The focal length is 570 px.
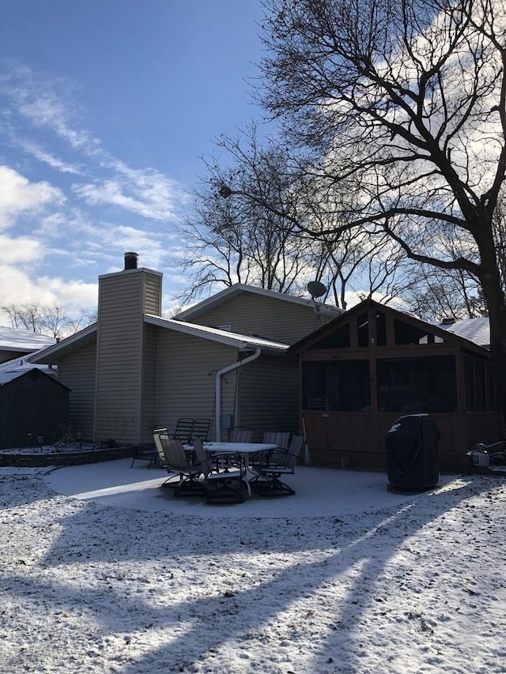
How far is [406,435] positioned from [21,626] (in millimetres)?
6840

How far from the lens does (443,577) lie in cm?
494

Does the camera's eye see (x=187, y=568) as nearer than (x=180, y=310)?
Yes

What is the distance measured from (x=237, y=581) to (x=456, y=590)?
1.81 meters

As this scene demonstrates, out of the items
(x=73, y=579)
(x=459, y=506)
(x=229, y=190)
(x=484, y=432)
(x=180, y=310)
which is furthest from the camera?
(x=180, y=310)

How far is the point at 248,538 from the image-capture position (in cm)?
634

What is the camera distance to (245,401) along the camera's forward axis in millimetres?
14047

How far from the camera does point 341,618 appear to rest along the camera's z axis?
13.1ft

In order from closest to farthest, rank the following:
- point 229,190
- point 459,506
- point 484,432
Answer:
point 459,506, point 484,432, point 229,190

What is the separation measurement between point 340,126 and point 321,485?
30.3 ft

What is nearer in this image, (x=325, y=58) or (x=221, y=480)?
(x=221, y=480)

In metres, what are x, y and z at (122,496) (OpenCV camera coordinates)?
(-2.06, 2.52, 8.92)

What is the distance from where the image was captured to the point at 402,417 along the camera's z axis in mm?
9617

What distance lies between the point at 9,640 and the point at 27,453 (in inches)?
373

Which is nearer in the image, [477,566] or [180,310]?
[477,566]

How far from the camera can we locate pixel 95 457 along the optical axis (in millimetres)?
12938

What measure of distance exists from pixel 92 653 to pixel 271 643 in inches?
43.4

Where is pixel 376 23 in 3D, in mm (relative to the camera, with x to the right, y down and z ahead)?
(2908, -7377, 13289)

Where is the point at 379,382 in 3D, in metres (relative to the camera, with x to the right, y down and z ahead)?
(2.66, 0.97, 11.92)

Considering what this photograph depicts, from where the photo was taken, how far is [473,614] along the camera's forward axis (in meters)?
4.12

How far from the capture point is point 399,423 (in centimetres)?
954

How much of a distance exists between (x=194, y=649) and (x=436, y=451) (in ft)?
22.8

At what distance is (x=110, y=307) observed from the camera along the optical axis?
15.3m
